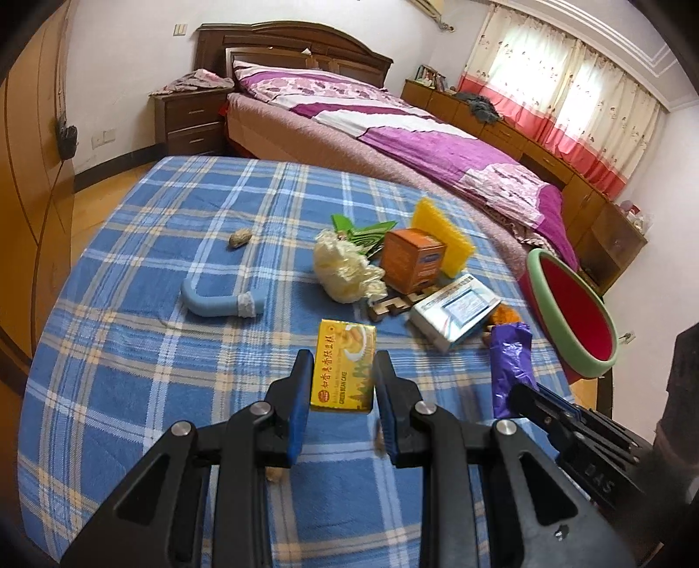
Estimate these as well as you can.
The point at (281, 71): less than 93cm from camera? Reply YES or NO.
NO.
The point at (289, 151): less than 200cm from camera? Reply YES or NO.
YES.
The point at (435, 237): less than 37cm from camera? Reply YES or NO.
YES.
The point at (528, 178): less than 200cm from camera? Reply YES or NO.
YES.
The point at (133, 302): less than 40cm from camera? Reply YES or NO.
YES.
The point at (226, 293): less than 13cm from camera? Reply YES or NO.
NO.
